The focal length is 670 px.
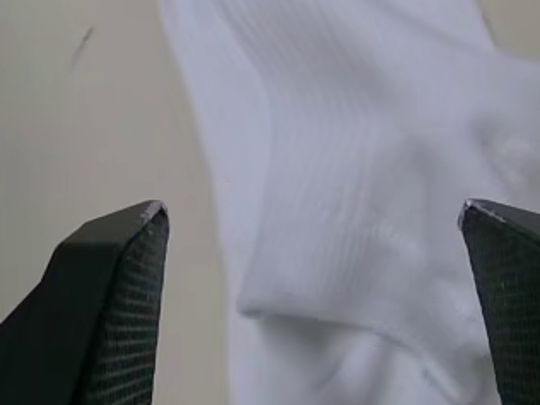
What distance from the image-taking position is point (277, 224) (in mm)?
162

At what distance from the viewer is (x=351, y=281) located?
152 mm

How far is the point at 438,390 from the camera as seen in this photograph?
0.458ft

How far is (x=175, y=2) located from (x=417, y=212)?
4.17 inches

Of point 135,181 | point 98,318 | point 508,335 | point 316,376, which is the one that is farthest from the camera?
point 135,181

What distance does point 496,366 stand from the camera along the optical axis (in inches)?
3.93

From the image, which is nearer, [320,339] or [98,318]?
[98,318]

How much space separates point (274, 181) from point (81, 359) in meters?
0.11

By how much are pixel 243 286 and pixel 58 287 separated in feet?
0.29

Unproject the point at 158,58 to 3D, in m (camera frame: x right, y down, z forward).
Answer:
(-0.034, -0.044, 0.201)

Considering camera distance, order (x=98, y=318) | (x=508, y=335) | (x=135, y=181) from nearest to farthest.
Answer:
1. (x=98, y=318)
2. (x=508, y=335)
3. (x=135, y=181)

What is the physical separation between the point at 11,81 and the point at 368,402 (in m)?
0.15

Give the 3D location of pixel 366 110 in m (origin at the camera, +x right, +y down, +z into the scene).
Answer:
(0.025, -0.024, 0.170)

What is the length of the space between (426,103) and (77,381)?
0.13 m

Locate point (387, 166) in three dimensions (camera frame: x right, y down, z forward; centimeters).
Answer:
(2.8, -0.9, 16.1)

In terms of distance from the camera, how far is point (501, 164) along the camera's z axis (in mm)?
154

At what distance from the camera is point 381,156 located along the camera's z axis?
16.2 cm

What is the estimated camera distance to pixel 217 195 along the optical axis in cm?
17.3

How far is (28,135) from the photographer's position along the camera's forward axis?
20.4cm

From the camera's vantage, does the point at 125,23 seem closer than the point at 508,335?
No

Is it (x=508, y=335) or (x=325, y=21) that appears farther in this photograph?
(x=325, y=21)

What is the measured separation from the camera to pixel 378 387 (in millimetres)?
143

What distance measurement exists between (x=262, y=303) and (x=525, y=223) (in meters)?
0.08
